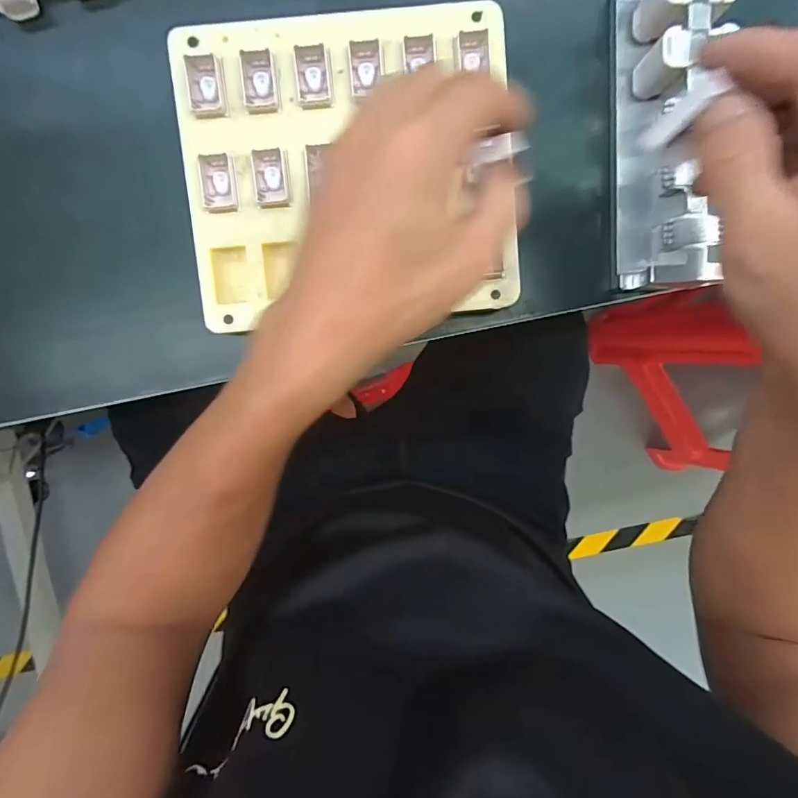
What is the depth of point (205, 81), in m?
0.275
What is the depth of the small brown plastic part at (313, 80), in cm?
28.0
